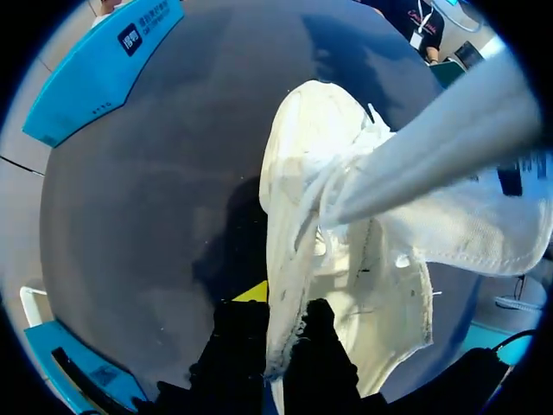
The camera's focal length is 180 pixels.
Q: In this picture, how far from the camera is point (122, 175)? Reply in plain English.
A: Somewhere near 15.7 cm.
Q: Point (214, 262) — depth? Reply in plain English.
A: It's 15.3 cm away.
Q: Point (163, 253) is how far from the camera? Reply in plain English.
A: That's 15.0 cm.
